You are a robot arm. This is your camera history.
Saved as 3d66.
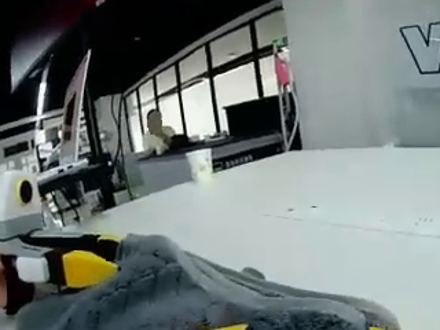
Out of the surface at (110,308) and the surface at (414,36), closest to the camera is the surface at (110,308).
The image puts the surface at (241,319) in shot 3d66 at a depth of 0.12 meters.
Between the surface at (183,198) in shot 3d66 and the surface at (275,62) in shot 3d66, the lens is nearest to the surface at (183,198) in shot 3d66.
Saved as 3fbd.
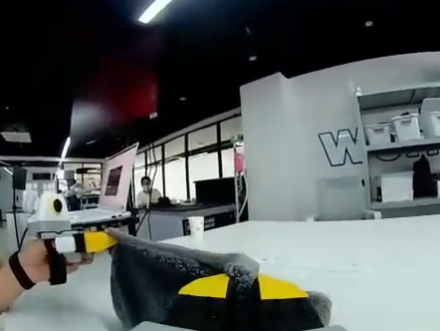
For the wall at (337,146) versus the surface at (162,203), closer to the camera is the wall at (337,146).
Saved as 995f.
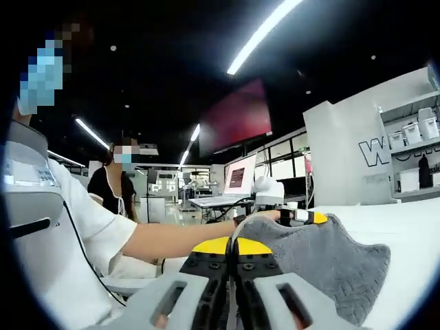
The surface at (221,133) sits 0.88 meters from the camera.
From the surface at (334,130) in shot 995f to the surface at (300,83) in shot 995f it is 1.10 meters.
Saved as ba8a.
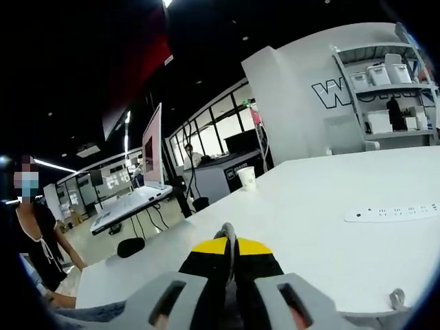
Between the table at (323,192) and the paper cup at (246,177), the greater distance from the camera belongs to the paper cup.
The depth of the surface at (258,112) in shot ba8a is 2.45 meters.
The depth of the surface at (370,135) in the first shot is 2.19 meters.
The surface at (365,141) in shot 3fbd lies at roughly 1.78 meters from the camera.
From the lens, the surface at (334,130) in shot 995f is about 2.14 meters away.
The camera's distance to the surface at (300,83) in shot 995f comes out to 2.00 meters.
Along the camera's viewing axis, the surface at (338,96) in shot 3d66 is 2.34 meters out.
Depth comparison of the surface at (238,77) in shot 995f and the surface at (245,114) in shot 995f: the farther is the surface at (238,77) in shot 995f.
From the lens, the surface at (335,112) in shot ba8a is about 1.70 meters away.
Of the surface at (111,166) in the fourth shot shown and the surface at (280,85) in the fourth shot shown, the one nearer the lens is the surface at (280,85) in the fourth shot shown.
